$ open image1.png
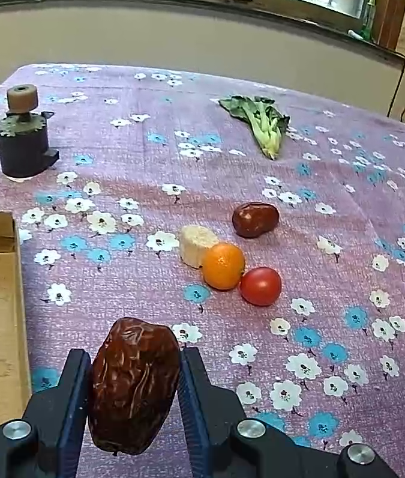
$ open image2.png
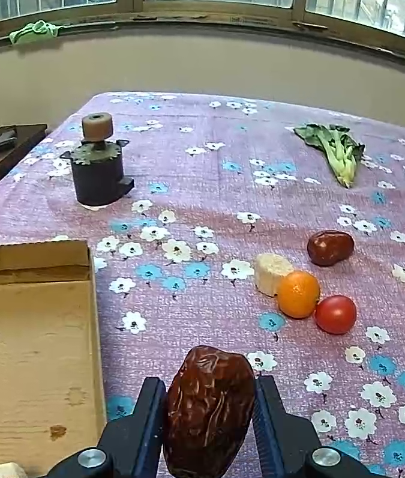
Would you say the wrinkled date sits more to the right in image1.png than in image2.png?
No.
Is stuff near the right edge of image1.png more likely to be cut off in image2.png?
Yes.
